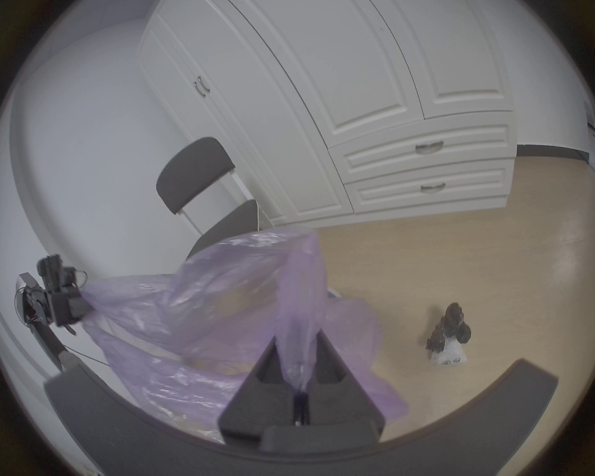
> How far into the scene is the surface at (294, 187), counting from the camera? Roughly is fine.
34in, roughly.
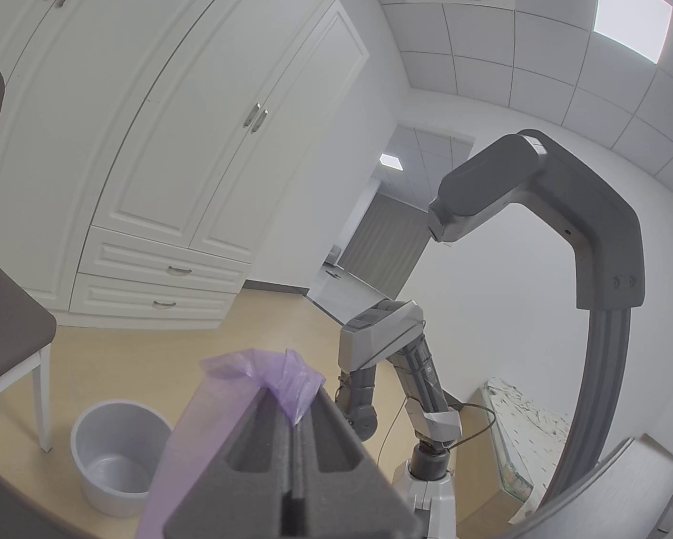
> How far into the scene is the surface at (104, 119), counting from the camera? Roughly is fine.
17in, roughly.
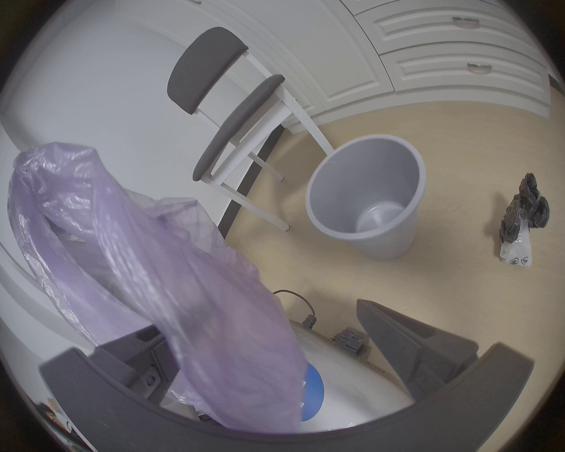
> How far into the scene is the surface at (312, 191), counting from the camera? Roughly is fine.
13in, roughly.
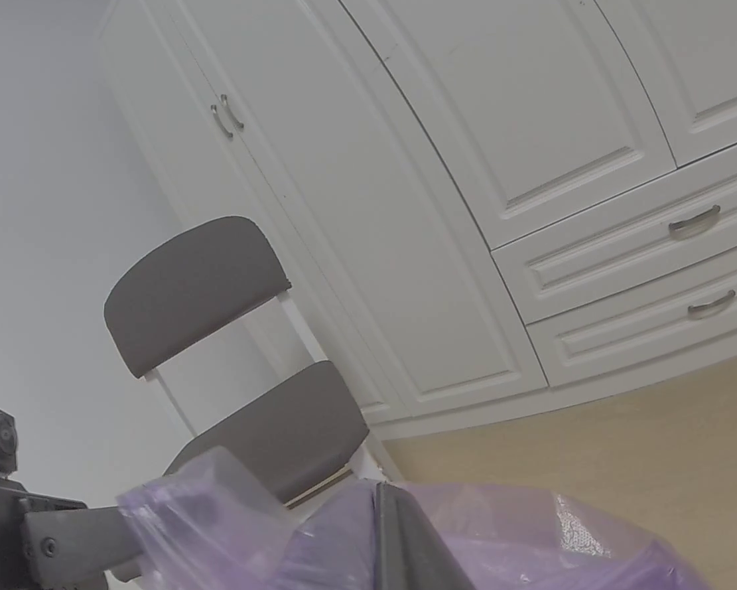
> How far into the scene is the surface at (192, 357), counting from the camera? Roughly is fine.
44in, roughly.
